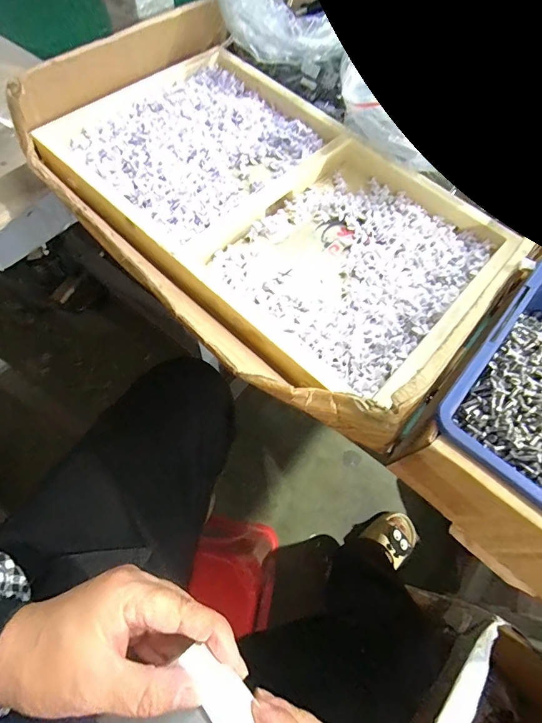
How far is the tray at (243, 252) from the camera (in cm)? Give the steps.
Edge pixels: (58, 117), (432, 358)
Real span ≈ 32.7 cm
Span in pixels = √((432 − 58)² + (358 − 117)²) = 445 px
Focal length ≈ 370 px
Distance from the camera = focal length × real span ÷ span in pixels = 370 × 32.7 ÷ 445 = 27.2 cm
